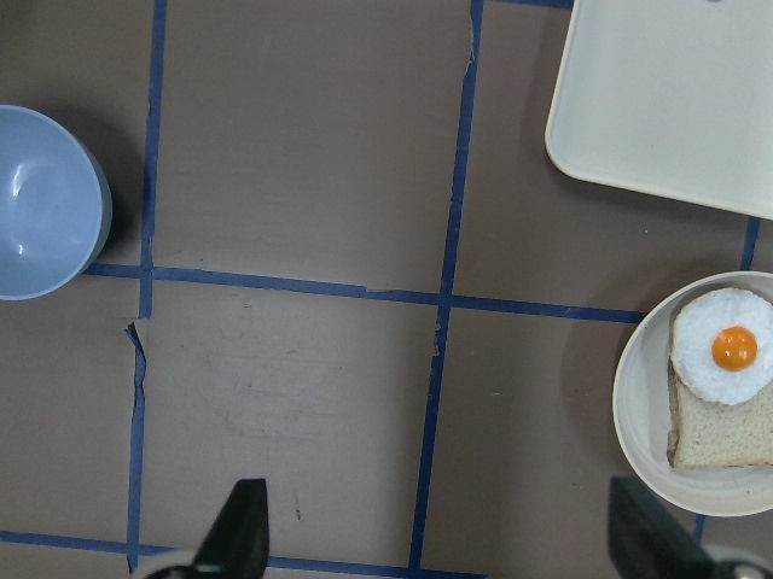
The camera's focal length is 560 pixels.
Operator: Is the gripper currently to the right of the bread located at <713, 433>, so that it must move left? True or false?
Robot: False.
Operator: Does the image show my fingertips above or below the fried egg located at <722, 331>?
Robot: Below.
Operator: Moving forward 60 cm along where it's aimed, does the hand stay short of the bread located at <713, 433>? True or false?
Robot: False.
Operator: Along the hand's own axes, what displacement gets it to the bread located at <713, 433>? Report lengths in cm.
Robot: right: 24.9, down: 8.8 and forward: 28.2
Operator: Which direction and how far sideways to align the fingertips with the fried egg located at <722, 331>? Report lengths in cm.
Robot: right: 24.4
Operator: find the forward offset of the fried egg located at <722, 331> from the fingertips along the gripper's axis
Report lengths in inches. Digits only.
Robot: 10.6
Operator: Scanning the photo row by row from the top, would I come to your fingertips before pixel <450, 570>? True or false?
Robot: True.
